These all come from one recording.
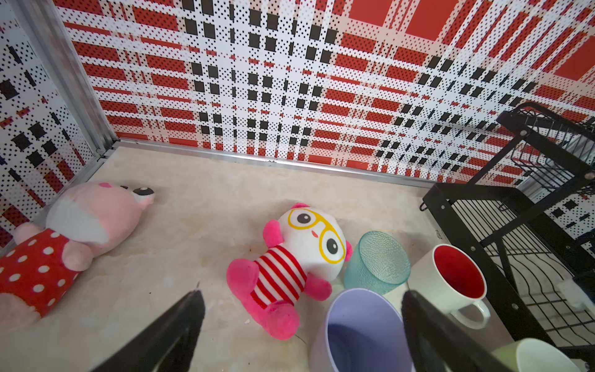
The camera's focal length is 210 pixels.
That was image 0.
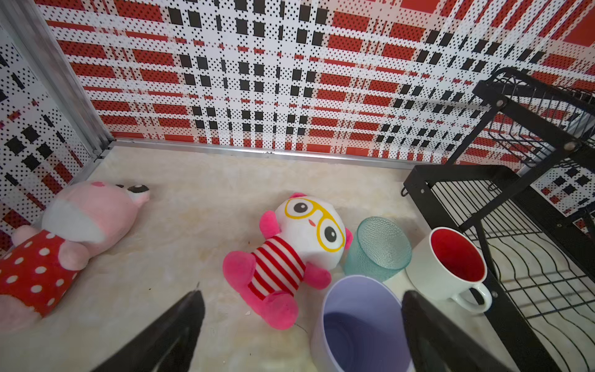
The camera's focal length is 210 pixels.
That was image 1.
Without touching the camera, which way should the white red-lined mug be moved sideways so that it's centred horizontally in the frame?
left
